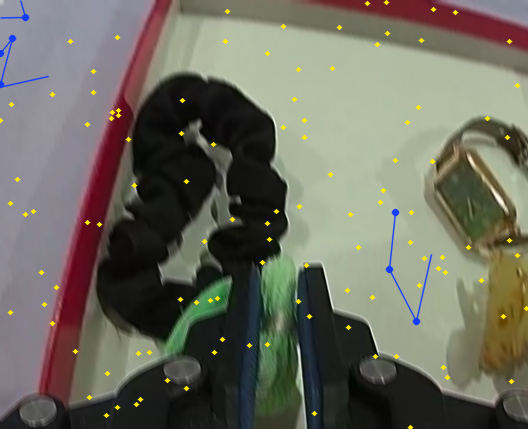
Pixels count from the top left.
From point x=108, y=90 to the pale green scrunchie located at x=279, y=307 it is 11.1 cm.
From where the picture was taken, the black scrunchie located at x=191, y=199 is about 14.6 cm away.
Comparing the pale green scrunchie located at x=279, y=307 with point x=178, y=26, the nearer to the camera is the pale green scrunchie located at x=279, y=307.
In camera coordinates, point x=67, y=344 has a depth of 11.5 cm.
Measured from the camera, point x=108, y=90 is 17.2 cm away.
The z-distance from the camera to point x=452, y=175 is 16.7 cm.
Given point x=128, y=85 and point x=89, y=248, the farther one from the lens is point x=128, y=85.
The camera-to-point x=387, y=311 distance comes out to 15.4 cm.
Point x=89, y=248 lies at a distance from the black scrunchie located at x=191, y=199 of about 3.5 cm.
